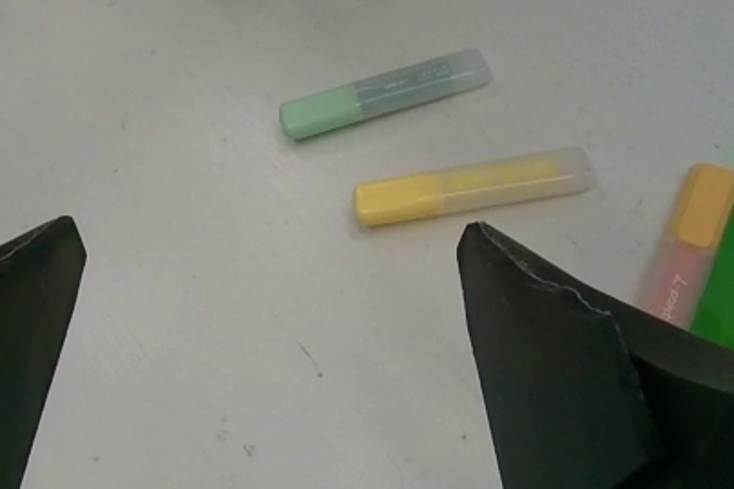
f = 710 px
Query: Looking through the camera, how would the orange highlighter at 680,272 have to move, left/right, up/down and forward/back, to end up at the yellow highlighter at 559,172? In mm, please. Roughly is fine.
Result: 39 mm to the left, 43 mm up and 40 mm forward.
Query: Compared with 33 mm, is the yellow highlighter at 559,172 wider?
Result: No.
